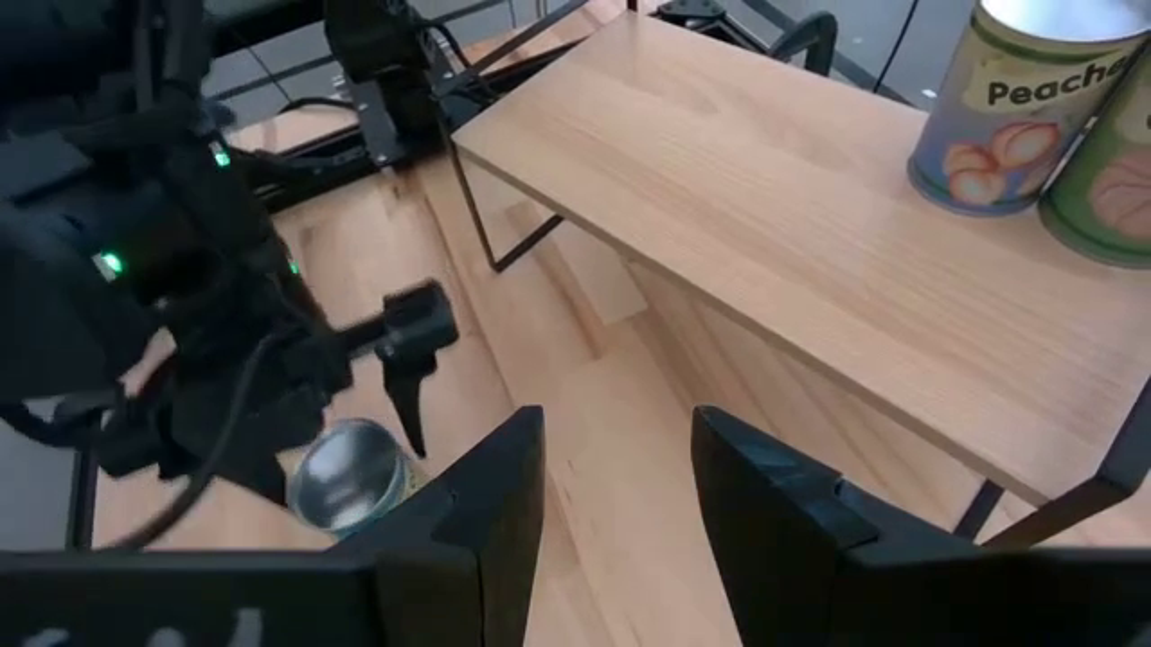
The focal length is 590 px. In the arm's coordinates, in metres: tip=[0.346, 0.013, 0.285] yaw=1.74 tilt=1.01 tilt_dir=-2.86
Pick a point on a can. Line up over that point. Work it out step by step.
Can: at (1045, 53)
Going straight down, the gripper lands at: (662, 599)
Gap right in the picture ≈ 0.179 m
Gap up in the picture ≈ 0.185 m
Picture right, in the arm's axes = (cos(yaw), sin(yaw)) = (cos(1.74), sin(1.74)) = (-0.168, 0.986)
Picture up, in the arm's axes = (-sin(yaw), cos(yaw)) = (-0.986, -0.168)
Move = gap right × picture right + gap up × picture up = 0.179 × (-0.168, 0.986) + 0.185 × (-0.986, -0.168) = (-0.212, 0.145) m
Target = tip + move = (0.346, 0.013) + (-0.212, 0.145) = (0.134, 0.158) m
Length of the move = √((-0.212)² + 0.145²) = 0.257 m
Lined up already (within 0.02 m)? 0.257 ≥ 0.02, so no
